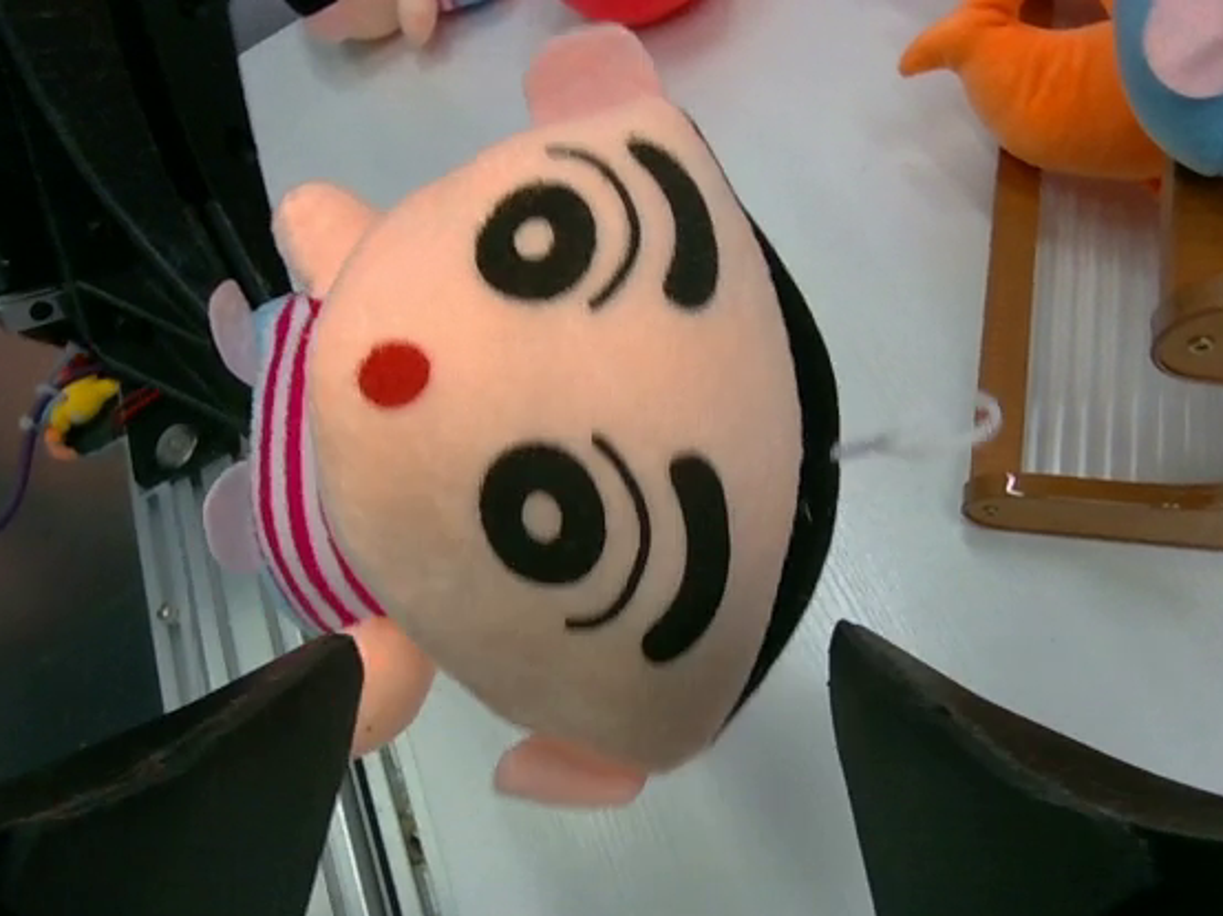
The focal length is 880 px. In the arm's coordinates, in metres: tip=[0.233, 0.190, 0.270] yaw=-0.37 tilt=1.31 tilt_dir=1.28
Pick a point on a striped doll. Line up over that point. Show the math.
Striped doll: at (268, 524)
Going straight down, the gripper lands at: (592, 649)
Error right in the image ≈ -0.079 m
Error up in the image ≈ 0.039 m
Image right, in the arm's axes = (cos(yaw), sin(yaw)) = (cos(-0.37), sin(-0.37)) = (0.932, -0.362)
Image up, in the arm's axes = (-sin(yaw), cos(yaw)) = (0.362, 0.932)
Move = error right * image right + error up * image up = -0.079 * (0.932, -0.362) + 0.039 * (0.362, 0.932) = (-0.060, 0.065) m
New position = tip + move = (0.233, 0.190) + (-0.060, 0.065) = (0.173, 0.255) m
Distance to move = sqrt((-0.060)^2 + 0.065^2) = 0.088 m
Lined up before moving (within 0.02 m)? 0.088 >= 0.02, so no
